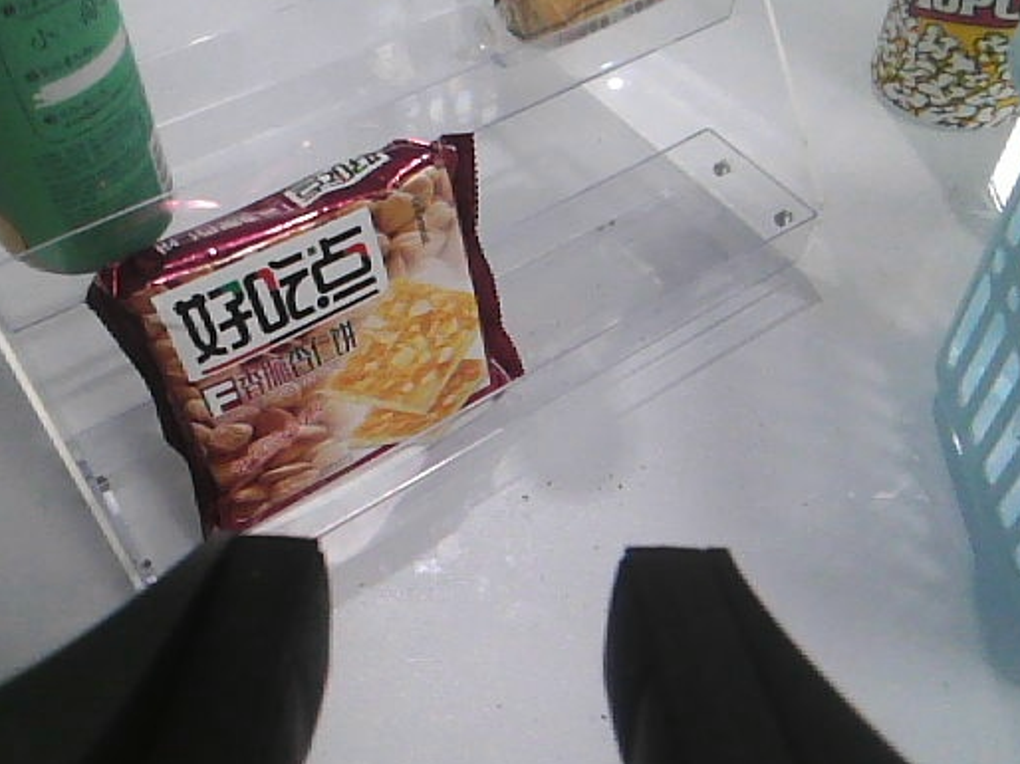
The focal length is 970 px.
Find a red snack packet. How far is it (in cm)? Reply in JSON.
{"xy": [326, 326], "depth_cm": 35.3}
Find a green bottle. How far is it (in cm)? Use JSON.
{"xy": [20, 90], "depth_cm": 29.0}
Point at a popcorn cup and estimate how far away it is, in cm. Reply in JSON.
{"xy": [961, 30], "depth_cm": 51.0}
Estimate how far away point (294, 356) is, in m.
0.352
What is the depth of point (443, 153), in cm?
36.2
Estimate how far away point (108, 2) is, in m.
0.298
